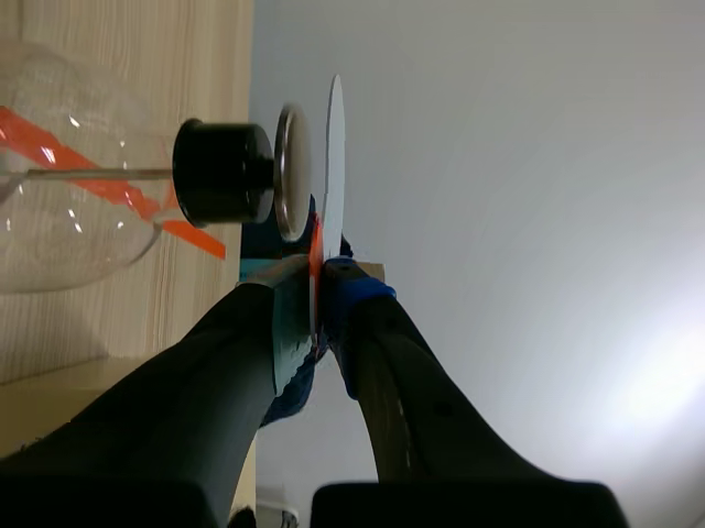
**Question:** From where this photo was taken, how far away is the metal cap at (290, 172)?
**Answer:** 15.2 cm.

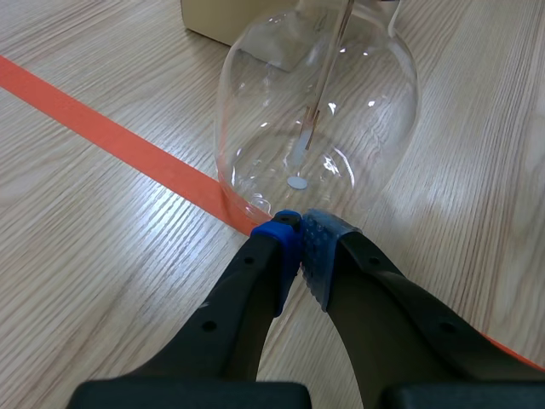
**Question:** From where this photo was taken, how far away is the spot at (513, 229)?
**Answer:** 20.3 cm.

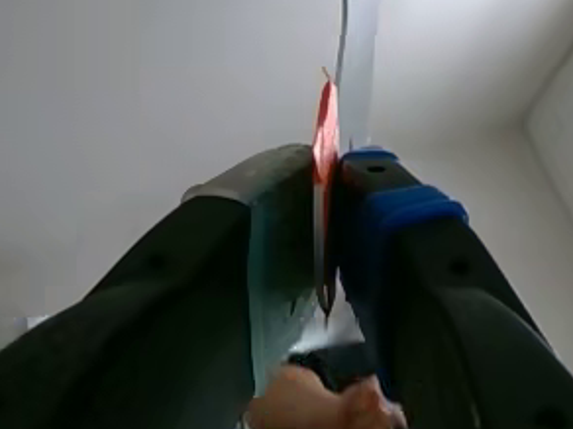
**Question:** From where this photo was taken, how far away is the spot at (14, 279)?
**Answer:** 274.3 cm.

